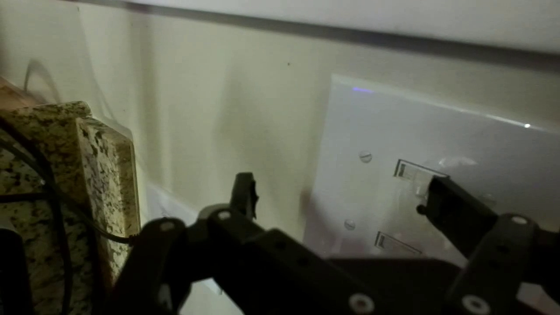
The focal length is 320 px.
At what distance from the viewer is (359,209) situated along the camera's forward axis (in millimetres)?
193

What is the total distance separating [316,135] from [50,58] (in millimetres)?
458

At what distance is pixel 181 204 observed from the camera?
32.8 centimetres

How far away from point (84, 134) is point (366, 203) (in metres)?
0.363

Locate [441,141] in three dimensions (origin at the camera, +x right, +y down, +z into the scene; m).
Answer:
(0.077, -0.008, 0.155)

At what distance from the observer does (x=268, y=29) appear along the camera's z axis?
0.205 m

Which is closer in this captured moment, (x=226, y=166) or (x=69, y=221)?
(x=226, y=166)

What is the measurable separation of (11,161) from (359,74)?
0.398 m

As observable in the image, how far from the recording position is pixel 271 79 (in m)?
0.214

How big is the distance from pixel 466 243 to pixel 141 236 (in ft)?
0.402

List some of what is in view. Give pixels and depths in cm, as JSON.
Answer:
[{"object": "switch plate", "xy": [376, 192], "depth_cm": 18.3}]

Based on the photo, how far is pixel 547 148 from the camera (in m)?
0.130

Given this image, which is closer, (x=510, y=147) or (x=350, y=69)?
(x=510, y=147)

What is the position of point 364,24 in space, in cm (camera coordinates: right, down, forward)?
(4.0, -6.5, 15.6)

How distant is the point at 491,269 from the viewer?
82mm

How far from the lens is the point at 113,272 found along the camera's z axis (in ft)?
1.484

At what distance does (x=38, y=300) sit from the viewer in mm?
434
